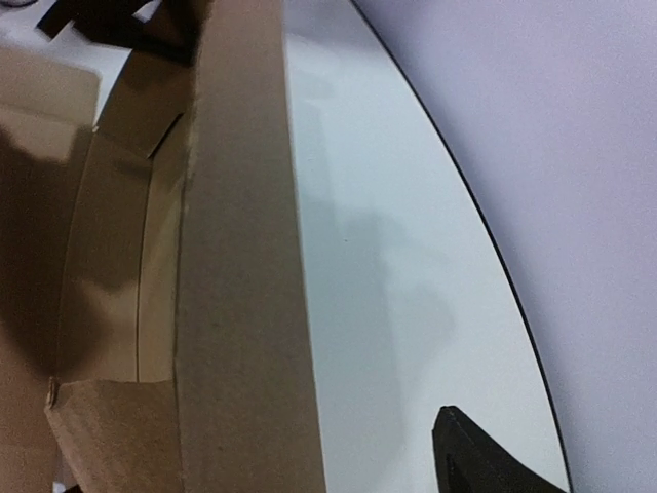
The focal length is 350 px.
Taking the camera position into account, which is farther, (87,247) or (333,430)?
(333,430)

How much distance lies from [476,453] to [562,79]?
0.487 metres

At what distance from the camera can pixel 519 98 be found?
16.36 inches

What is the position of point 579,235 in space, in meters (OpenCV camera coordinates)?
(0.347, -0.015, 0.380)

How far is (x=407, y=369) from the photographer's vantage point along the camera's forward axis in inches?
13.11

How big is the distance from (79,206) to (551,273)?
55.9 centimetres

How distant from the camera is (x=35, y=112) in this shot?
20.5 centimetres

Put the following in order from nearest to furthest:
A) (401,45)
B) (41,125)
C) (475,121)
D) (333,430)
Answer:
(41,125) < (333,430) < (475,121) < (401,45)

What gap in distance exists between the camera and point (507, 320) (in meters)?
0.425

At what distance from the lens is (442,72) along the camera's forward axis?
0.521 meters

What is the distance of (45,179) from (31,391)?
6.15 inches

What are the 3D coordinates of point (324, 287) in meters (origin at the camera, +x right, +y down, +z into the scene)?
(0.005, 0.038, 0.332)

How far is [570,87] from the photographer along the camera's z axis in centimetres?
34.6

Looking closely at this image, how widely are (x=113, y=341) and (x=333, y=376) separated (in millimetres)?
187

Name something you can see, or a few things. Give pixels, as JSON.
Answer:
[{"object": "brown die-cut cardboard paper box", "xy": [236, 257]}]

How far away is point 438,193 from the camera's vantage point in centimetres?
46.1

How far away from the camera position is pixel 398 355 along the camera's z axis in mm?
335

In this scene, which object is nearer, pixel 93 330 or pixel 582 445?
pixel 93 330
